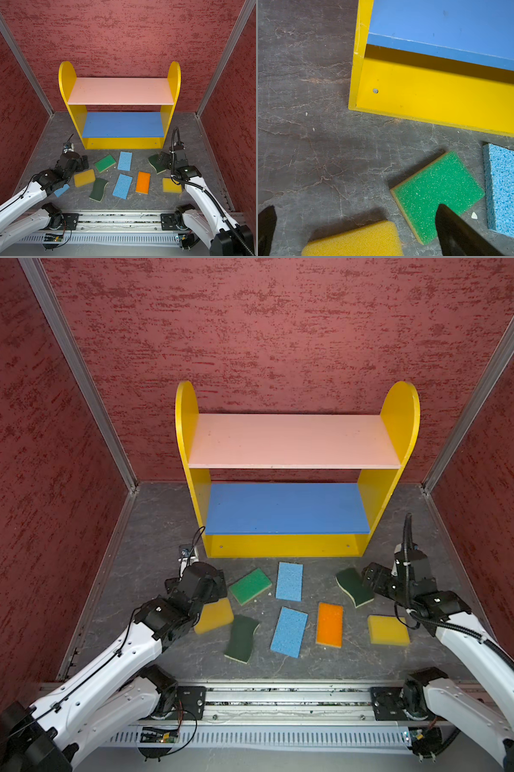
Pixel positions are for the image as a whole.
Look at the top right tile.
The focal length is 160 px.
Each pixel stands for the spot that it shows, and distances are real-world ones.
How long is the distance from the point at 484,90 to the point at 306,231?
375 mm

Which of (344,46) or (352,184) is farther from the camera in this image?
(344,46)

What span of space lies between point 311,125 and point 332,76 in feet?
0.320

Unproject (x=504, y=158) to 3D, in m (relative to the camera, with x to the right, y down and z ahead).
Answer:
(0.183, 0.044, 0.299)

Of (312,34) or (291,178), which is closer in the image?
(291,178)

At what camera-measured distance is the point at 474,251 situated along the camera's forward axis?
75mm

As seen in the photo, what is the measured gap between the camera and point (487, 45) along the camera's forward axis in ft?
0.587

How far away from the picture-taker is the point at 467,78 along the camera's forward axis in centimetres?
35.0

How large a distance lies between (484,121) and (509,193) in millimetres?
108

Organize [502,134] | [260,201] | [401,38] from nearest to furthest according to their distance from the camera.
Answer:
[401,38], [260,201], [502,134]

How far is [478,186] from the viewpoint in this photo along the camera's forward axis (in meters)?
0.263

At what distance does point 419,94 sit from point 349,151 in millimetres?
158

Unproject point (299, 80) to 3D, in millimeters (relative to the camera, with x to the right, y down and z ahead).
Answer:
(-156, -82, 268)

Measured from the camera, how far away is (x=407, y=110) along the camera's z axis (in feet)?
0.947

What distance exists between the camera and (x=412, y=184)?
0.236 meters

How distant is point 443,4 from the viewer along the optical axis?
0.191m

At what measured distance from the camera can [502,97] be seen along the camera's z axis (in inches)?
13.88
